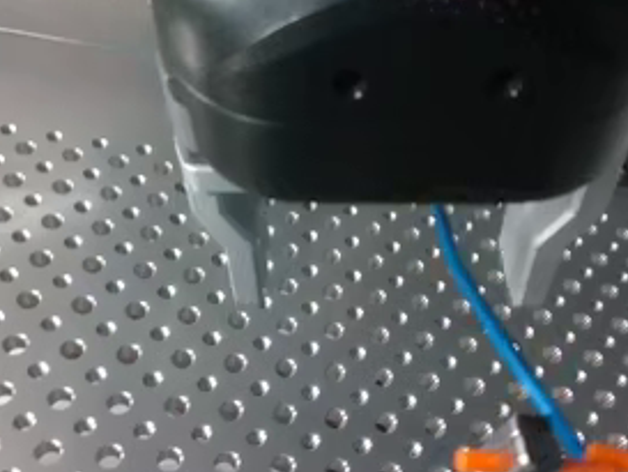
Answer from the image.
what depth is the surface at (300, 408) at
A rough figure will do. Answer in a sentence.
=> Seen from the camera, the surface at (300, 408) lies at a depth of 27 centimetres.
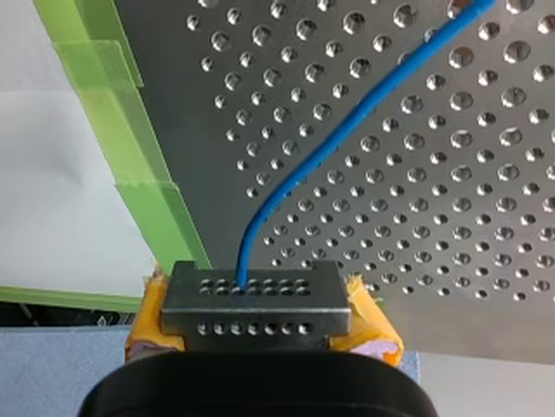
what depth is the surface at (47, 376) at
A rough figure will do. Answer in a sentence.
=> Seen from the camera, the surface at (47, 376) lies at a depth of 48 centimetres.
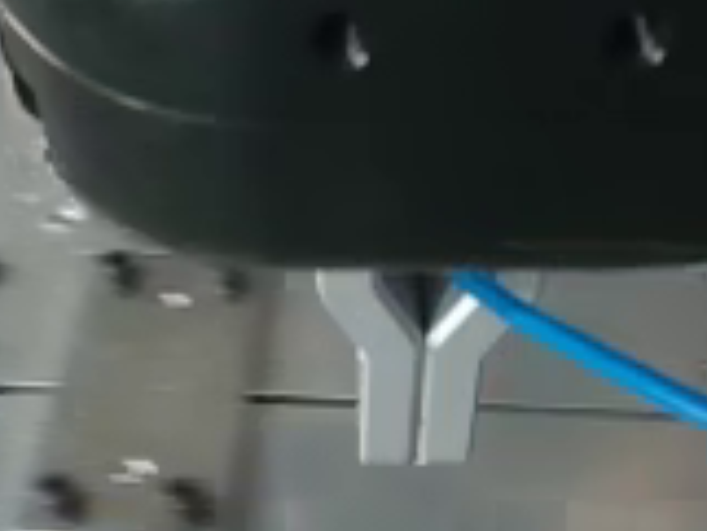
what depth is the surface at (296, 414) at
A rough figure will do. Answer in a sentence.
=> Seen from the camera, the surface at (296, 414) lies at a depth of 33 centimetres.
